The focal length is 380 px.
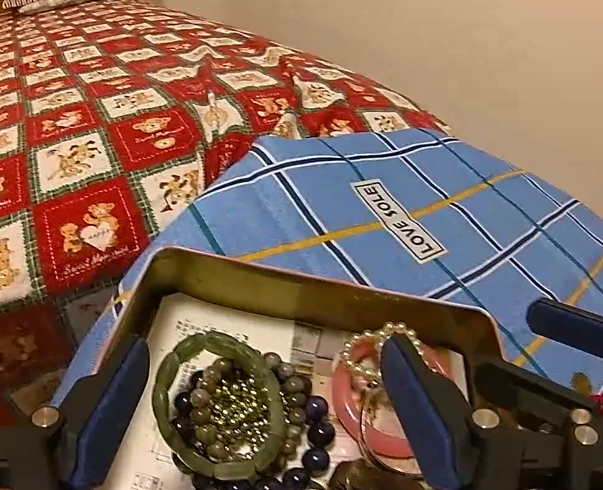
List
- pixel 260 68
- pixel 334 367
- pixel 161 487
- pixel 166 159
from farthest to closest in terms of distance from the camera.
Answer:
pixel 260 68, pixel 166 159, pixel 334 367, pixel 161 487

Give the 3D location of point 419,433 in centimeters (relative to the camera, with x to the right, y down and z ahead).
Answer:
(3.0, 4.7, 8.5)

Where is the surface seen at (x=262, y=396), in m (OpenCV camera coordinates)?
(-0.016, 0.067, 0.160)

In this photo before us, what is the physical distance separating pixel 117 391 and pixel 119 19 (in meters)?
1.21

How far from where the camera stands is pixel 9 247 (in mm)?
245

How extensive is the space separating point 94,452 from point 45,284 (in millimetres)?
236

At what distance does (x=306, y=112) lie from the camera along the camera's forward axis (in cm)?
46.5

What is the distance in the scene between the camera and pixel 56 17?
1010mm

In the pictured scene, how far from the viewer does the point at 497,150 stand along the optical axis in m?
1.28

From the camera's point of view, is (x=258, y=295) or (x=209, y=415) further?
(x=258, y=295)

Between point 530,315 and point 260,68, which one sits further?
point 260,68

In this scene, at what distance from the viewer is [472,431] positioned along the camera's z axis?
0.237 ft

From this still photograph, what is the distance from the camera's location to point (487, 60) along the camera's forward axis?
1147 mm

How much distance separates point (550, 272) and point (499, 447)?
0.32 metres

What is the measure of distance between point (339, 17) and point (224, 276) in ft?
5.58

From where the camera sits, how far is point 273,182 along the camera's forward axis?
315 mm

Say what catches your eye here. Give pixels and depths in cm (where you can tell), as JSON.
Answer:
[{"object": "tin", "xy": [197, 260], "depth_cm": 19.8}, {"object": "blue cloth", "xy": [477, 196], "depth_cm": 37.7}, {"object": "green bracelet", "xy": [219, 405]}]

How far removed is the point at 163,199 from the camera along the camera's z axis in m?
0.32
